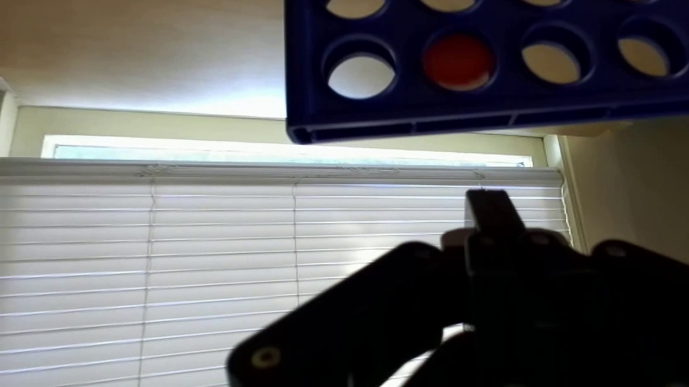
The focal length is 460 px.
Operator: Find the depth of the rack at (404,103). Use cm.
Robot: That's 15.3 cm.
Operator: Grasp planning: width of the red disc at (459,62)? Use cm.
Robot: Looks like 2.5 cm.
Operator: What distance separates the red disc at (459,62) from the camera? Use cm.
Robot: Somewhere near 16.0 cm.
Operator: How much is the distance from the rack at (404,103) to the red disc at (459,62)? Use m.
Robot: It comes to 0.026 m.
